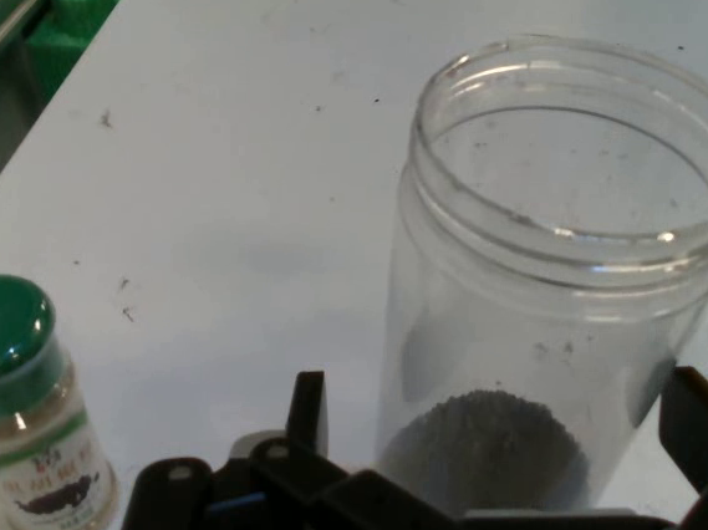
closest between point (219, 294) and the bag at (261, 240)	not in frame
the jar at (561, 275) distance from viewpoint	13.3 centimetres
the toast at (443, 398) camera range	not in this picture
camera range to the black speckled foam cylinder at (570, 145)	black speckled foam cylinder not visible
